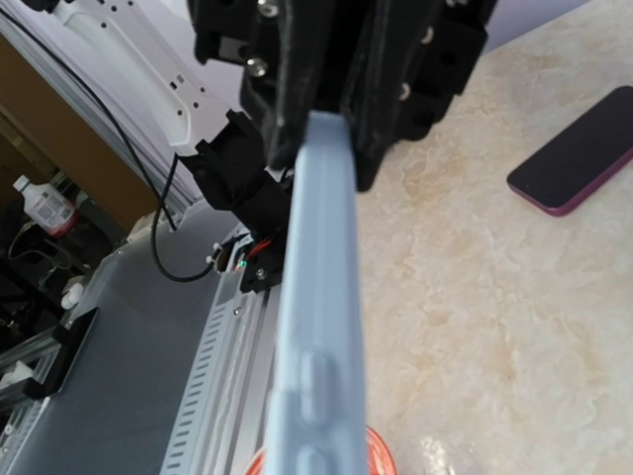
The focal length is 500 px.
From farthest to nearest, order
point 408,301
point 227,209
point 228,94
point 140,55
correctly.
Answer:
point 228,94
point 227,209
point 140,55
point 408,301

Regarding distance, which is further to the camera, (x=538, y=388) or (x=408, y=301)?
(x=408, y=301)

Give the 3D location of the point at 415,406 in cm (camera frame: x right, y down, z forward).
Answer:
(6.9, 11.2, 32.2)

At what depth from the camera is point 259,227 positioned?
0.571 m

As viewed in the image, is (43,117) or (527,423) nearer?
(527,423)

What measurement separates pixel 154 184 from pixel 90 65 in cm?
22.9

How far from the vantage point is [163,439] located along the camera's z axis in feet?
1.491

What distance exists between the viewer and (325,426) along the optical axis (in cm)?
5.7

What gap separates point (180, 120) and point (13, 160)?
13.633 ft

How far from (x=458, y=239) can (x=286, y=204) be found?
0.230m

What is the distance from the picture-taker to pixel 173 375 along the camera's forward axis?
0.522m

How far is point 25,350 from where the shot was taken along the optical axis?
2.773ft

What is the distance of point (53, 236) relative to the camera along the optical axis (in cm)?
93.3

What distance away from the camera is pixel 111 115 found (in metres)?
0.751

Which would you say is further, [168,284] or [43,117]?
[43,117]

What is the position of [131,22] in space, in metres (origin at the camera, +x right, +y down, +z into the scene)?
(-0.166, -0.197, 0.427)

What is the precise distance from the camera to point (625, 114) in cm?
36.8

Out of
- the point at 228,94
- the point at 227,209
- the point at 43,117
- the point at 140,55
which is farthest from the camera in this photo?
the point at 43,117

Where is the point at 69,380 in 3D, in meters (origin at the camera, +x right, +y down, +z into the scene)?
(-0.353, 0.209, 0.680)

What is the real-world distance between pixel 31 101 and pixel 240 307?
1359 mm

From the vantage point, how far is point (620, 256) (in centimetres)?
29.9

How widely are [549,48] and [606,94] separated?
14.0 centimetres

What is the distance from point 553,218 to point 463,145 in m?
0.162
